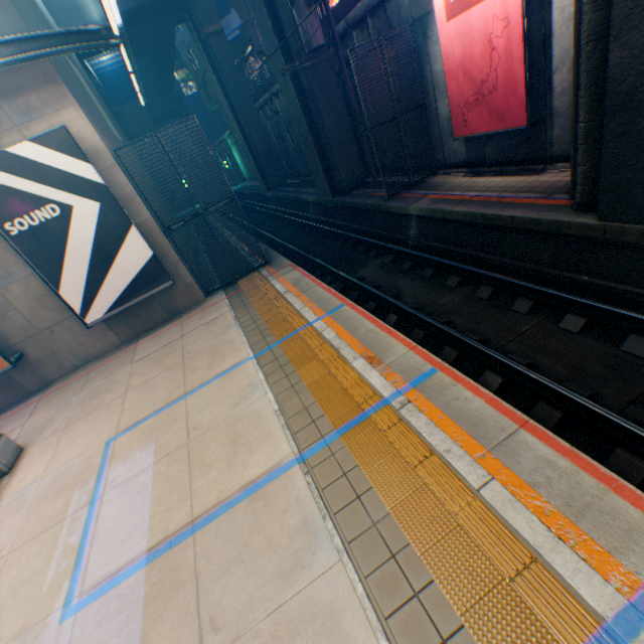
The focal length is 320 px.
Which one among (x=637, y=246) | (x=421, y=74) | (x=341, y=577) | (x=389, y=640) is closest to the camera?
(x=389, y=640)

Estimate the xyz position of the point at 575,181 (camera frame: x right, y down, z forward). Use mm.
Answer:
(5578, -3094, 7098)

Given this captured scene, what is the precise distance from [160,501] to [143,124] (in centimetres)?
5878

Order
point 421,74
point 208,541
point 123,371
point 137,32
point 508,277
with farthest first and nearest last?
point 137,32
point 421,74
point 123,371
point 508,277
point 208,541

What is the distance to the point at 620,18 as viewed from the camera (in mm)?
4625

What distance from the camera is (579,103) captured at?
5945mm

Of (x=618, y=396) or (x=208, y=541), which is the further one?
(x=618, y=396)

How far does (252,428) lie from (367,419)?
192cm

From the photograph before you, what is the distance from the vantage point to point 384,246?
11539 millimetres

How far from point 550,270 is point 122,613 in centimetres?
924

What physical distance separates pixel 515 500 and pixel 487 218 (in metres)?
7.47

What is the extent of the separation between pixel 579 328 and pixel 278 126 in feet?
86.7

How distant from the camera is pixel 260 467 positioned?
4.48 m

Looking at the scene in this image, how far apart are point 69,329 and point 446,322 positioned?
426 inches

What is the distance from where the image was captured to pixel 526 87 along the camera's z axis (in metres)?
8.05

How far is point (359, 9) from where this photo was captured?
11992mm

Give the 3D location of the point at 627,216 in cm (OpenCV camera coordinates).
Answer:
(550, -189, 580)

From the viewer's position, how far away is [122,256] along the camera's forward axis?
8.94 m

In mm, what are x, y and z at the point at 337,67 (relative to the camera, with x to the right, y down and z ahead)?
(616, -10030, 12711)

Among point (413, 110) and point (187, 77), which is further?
point (187, 77)

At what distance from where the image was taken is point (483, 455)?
11.6 feet

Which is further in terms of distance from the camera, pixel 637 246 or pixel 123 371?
pixel 123 371

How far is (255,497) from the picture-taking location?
13.5 feet
